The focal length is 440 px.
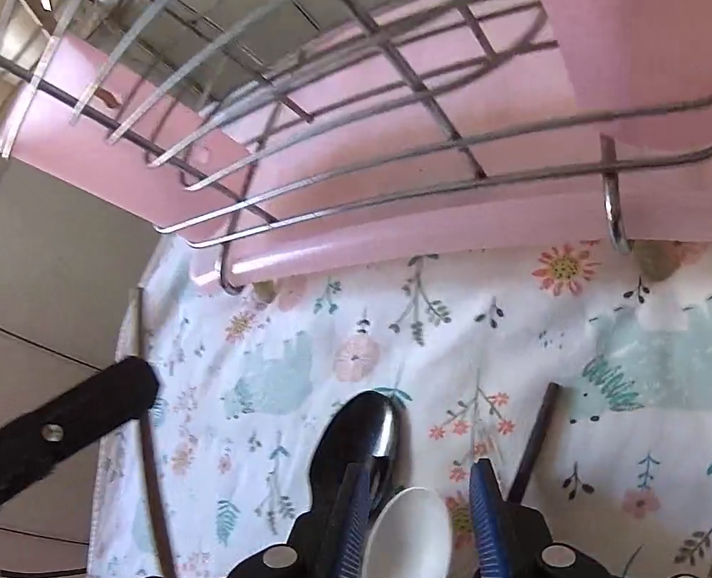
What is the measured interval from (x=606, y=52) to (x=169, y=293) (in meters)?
0.296

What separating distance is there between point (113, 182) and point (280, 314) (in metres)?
0.107

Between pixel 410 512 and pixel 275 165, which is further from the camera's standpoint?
pixel 275 165

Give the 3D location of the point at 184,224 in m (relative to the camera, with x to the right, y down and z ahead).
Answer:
(-0.084, -0.034, 0.204)

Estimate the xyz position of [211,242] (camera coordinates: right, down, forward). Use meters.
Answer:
(-0.074, -0.025, 0.215)

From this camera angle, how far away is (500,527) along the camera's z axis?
0.263 ft

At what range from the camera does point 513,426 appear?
125 mm

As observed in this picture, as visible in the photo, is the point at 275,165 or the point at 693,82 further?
the point at 275,165

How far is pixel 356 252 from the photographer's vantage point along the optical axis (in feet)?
0.535

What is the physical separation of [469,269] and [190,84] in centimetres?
109.7

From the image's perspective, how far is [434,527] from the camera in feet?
0.404

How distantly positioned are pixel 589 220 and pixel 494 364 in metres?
0.057

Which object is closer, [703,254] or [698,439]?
[698,439]

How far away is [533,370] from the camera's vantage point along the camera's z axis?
13.0 cm

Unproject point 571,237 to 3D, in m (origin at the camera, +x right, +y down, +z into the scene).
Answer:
(0.061, -0.017, 0.116)

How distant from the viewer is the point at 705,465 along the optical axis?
85 millimetres

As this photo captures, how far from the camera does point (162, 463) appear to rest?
240 millimetres

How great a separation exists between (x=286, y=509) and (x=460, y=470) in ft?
0.270

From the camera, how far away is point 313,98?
21.7cm

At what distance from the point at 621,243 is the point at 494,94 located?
0.243ft

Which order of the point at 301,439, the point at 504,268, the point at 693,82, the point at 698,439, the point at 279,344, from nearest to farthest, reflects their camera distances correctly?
the point at 693,82
the point at 698,439
the point at 504,268
the point at 301,439
the point at 279,344

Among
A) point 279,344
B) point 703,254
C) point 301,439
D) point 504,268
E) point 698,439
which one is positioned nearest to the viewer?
point 698,439

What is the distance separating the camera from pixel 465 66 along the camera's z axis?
0.509 feet
